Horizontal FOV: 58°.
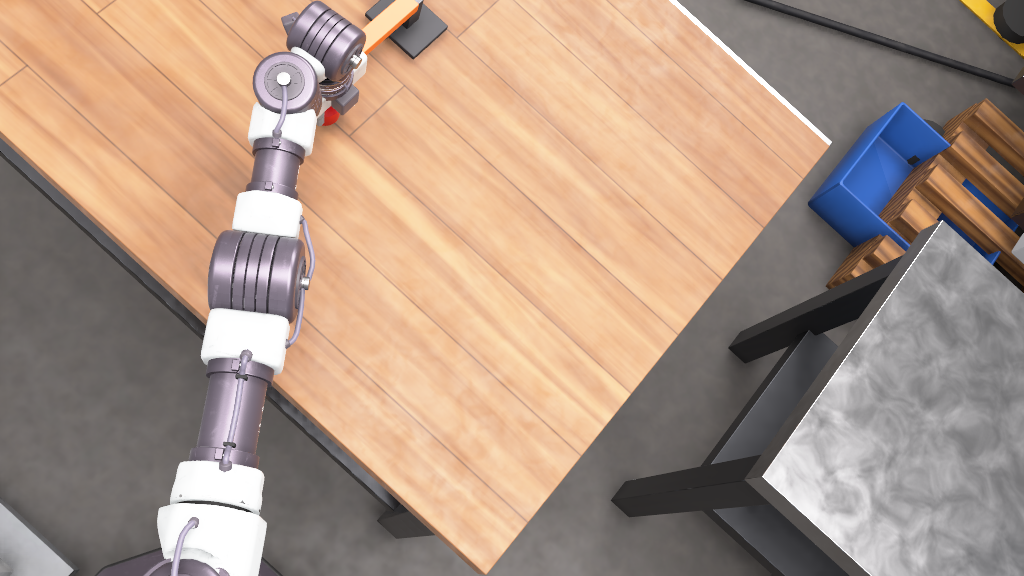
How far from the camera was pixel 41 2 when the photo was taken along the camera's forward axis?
1.29 m

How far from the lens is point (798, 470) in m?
1.46

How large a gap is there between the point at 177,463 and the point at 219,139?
936 millimetres

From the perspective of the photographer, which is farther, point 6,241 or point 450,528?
point 6,241

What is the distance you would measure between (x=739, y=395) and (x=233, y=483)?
64.45 inches

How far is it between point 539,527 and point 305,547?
521 millimetres

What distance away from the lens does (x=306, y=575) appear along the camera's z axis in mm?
1973

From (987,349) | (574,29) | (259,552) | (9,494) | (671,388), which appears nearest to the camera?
(259,552)

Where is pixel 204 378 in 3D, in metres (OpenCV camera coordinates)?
(-0.672, 0.198, 2.030)

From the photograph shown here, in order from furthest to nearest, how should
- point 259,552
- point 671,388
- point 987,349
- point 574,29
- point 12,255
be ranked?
point 671,388 → point 12,255 → point 987,349 → point 574,29 → point 259,552

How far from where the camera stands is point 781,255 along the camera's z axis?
2.46 meters

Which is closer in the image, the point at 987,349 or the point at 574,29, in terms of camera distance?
the point at 574,29

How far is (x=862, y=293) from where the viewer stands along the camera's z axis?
1.82m

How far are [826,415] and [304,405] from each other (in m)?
0.82

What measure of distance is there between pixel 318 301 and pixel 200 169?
9.70 inches

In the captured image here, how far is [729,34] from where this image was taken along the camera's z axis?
2.61 metres

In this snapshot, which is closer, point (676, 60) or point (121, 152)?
point (121, 152)

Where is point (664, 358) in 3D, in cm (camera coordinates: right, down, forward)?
(37.8, 17.5, 230.2)

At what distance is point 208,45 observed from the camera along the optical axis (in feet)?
4.38

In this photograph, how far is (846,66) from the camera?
8.792 feet

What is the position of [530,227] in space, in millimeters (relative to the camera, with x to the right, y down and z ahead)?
(27, -90, 1379)

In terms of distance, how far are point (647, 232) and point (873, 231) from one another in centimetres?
123.7

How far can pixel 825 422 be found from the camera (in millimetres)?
1488
